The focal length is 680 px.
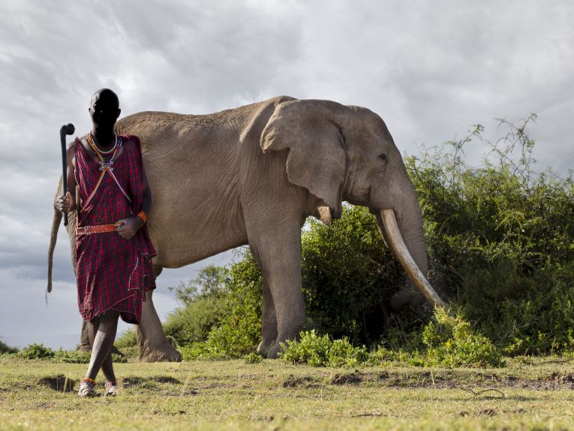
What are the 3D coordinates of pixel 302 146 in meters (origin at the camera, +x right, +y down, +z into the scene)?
(0.21, -0.98, 9.61)

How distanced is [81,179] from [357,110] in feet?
18.7

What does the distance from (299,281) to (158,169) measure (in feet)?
8.57

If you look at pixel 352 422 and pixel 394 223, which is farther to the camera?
pixel 394 223

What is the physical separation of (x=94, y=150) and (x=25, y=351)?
6.65 meters

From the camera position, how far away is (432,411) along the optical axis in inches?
165

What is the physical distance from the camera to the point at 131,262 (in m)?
5.53

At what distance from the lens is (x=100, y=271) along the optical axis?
17.8 feet

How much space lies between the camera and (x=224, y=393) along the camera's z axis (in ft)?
18.5

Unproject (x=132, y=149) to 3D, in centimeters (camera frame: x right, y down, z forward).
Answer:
(-132, -56, 579)

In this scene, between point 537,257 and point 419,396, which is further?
point 537,257

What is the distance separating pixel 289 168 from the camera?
9641 mm

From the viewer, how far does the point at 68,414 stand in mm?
4242

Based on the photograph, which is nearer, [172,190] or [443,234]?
[172,190]

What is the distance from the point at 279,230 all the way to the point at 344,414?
227 inches

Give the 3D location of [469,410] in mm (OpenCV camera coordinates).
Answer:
(1164, 1243, 4326)

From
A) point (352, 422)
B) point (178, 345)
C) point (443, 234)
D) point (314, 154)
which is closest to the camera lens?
point (352, 422)

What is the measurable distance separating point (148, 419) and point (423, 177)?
981cm

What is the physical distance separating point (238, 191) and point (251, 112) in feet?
4.34

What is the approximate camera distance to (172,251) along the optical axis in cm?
1019

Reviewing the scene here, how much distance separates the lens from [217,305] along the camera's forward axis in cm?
1574

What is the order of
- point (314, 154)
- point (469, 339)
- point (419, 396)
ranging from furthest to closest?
point (314, 154) → point (469, 339) → point (419, 396)

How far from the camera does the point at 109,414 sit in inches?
164
